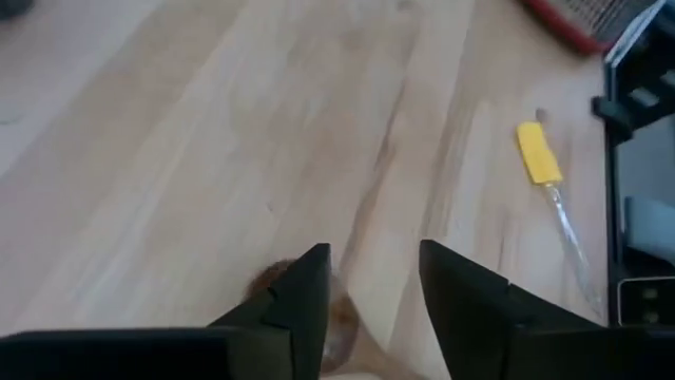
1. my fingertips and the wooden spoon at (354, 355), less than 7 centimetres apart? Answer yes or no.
no
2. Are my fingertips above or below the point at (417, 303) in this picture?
above
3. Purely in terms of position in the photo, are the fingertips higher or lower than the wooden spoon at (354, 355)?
higher
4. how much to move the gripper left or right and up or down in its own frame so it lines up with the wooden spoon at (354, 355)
0.2 centimetres left, 9.5 centimetres down
